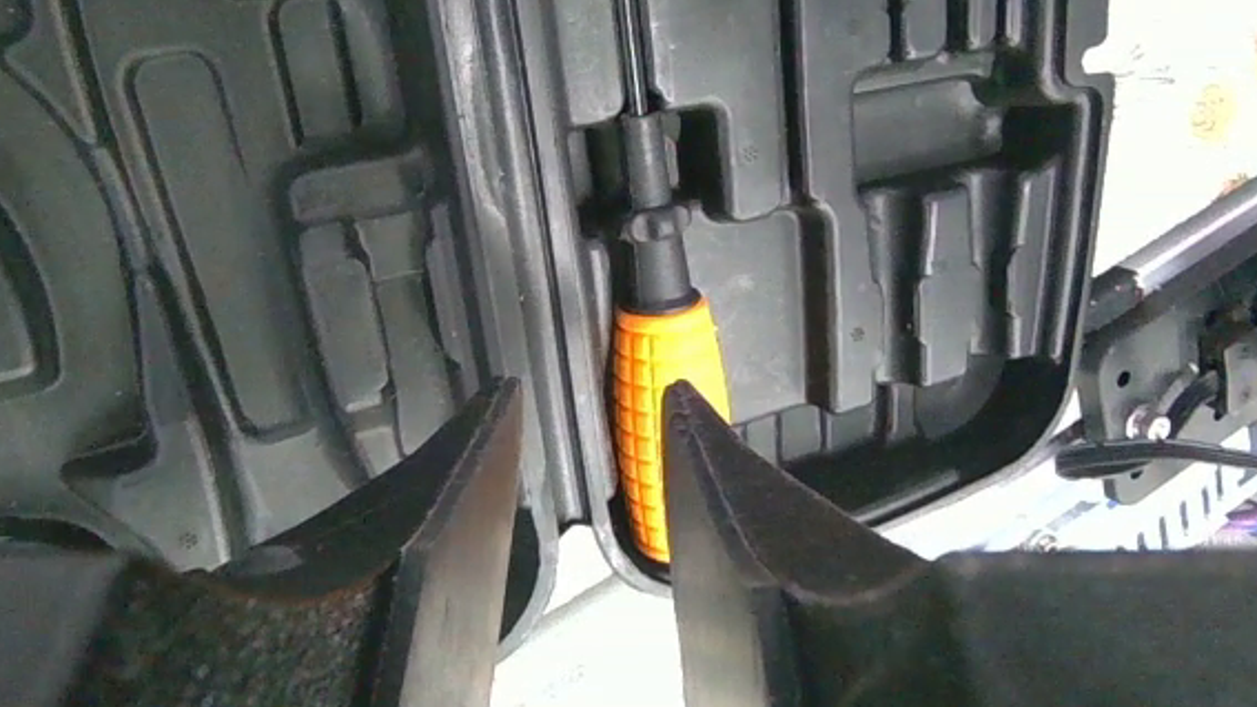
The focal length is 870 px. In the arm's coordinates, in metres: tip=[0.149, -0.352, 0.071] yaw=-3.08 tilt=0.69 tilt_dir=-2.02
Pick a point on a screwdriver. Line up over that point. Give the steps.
Screwdriver: at (663, 329)
Spot straight below the gripper: (528, 339)
Gap right in the image ≈ 0.029 m
Gap up in the image ≈ 0.000 m
Image right, in the arm's axes = (cos(yaw), sin(yaw)) = (cos(-3.08), sin(-3.08)) = (-0.998, -0.062)
Image up, in the arm's axes = (-sin(yaw), cos(yaw)) = (0.062, -0.998)
Move = gap right · image right + gap up · image up = 0.029 · (-0.998, -0.062) + 0.000 · (0.062, -0.998) = (-0.029, -0.002) m
Goal = tip + move = (0.149, -0.352) + (-0.029, -0.002) = (0.120, -0.354) m
Length of the move = √((-0.029)² + (-0.002)²) = 0.029 m
Already lined up (within 0.02 m)? 0.029 ≥ 0.02, so no
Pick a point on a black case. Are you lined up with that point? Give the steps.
Black case: at (260, 91)
Spot straight below the gripper: (528, 339)
Gap right in the image ≈ -0.047 m
Gap up in the image ≈ 0.050 m
Image right, in the arm's axes = (cos(yaw), sin(yaw)) = (cos(-3.08), sin(-3.08)) = (-0.998, -0.062)
Image up, in the arm's axes = (-sin(yaw), cos(yaw)) = (0.062, -0.998)
Move = gap right · image right + gap up · image up = -0.047 · (-0.998, -0.062) + 0.050 · (0.062, -0.998) = (0.050, -0.047) m
Goal = tip + move = (0.149, -0.352) + (0.050, -0.047) = (0.199, -0.399) m
Length of the move = √(0.050² + (-0.047)²) = 0.069 m
Lined up (within 0.02 m)? 0.069 ≥ 0.02, so no
